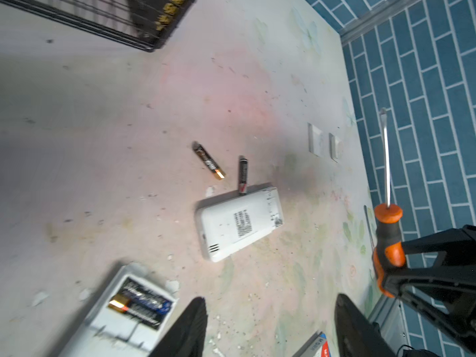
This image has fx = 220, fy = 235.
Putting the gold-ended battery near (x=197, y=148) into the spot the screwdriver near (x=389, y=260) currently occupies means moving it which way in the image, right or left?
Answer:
right
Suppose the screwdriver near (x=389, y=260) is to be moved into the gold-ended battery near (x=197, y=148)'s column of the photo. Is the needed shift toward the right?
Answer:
no
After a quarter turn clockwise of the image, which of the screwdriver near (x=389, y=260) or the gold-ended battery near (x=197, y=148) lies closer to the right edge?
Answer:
the gold-ended battery
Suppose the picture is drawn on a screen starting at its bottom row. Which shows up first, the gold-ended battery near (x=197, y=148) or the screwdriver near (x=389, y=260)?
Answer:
the screwdriver
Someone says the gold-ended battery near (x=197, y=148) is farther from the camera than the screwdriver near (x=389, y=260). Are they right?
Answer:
yes
